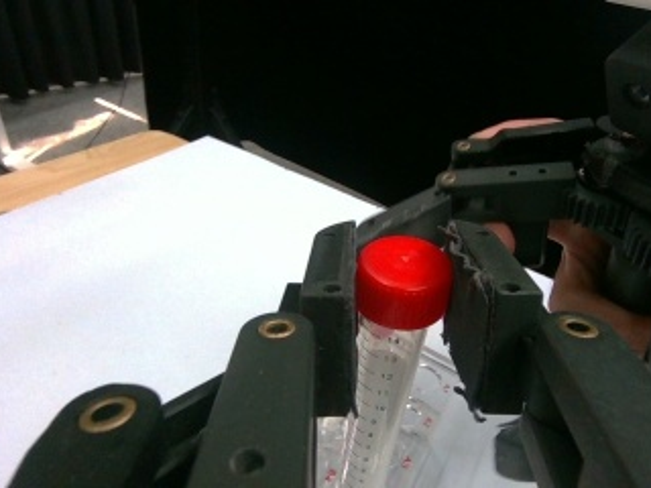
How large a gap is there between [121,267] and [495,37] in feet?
2.557

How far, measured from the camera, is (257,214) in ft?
1.499

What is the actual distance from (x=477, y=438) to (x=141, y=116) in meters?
2.103

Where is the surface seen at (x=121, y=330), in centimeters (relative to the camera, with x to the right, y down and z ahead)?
(-14.3, 6.1, 32.1)

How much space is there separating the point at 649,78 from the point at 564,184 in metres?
0.040

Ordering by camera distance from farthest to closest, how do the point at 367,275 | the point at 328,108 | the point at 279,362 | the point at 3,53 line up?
the point at 3,53
the point at 328,108
the point at 367,275
the point at 279,362

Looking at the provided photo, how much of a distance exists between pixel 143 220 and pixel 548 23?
748 millimetres

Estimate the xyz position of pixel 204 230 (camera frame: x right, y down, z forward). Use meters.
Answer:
(-0.112, -0.012, 0.424)

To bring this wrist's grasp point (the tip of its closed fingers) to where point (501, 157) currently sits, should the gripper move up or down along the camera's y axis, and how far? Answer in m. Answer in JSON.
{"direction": "up", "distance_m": 0.042}

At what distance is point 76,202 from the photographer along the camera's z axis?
43.6cm

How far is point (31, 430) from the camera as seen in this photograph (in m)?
0.257

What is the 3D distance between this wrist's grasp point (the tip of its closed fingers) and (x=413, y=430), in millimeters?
200

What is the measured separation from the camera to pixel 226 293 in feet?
1.187

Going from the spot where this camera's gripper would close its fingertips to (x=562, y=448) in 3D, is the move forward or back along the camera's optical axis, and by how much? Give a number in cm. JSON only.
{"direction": "back", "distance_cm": 5.5}

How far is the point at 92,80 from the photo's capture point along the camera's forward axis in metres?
2.231

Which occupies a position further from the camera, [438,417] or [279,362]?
[438,417]

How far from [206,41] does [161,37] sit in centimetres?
12.6

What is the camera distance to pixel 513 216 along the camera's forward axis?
0.156m

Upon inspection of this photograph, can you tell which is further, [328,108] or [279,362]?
[328,108]

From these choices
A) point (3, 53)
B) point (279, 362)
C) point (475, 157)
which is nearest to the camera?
point (279, 362)

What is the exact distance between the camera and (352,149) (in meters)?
1.158

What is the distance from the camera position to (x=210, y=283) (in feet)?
1.208

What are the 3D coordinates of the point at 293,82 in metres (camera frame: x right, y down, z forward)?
(-0.083, -0.439, 1.209)

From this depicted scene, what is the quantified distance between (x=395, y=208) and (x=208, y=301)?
226mm

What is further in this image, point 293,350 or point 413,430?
point 413,430

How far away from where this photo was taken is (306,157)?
129.8 centimetres

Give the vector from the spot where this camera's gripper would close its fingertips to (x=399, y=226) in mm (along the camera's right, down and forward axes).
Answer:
(8, -14, 47)
